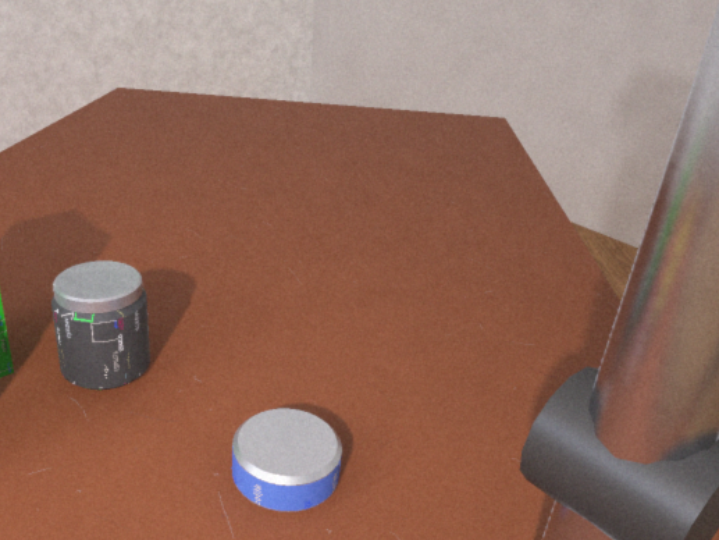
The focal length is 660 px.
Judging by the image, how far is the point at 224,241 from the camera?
89.4 centimetres

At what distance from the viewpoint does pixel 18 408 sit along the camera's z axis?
1.781ft

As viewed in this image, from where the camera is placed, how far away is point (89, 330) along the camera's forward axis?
0.54 metres

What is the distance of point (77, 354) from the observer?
0.56 m

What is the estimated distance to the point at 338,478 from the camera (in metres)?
0.51

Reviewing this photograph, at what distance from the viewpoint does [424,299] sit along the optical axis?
804 mm

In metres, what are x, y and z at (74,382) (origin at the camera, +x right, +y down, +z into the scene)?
(-0.261, 0.102, 0.571)

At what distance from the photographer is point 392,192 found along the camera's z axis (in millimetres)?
1133

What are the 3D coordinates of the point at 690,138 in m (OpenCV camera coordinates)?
(0.119, -0.048, 0.259)

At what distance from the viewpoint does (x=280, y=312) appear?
2.428ft
